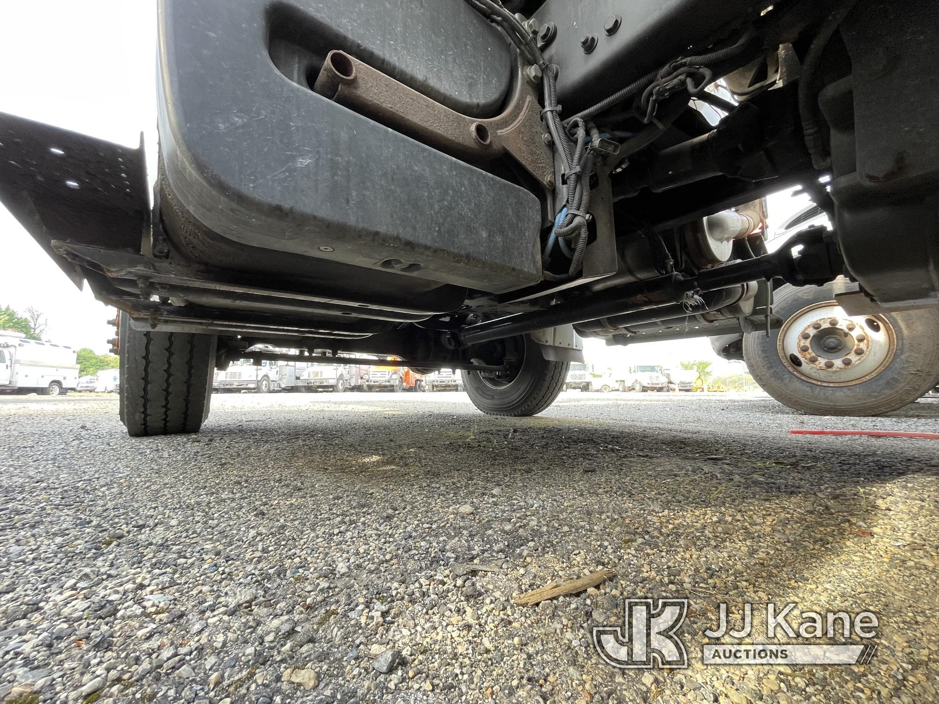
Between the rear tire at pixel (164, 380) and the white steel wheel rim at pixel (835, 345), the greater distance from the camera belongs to the white steel wheel rim.
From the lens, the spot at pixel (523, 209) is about 2.9 feet away.
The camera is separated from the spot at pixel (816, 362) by 7.3 feet.
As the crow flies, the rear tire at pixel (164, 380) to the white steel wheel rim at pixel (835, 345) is 9.1 feet.
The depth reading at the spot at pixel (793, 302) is 7.5 feet.
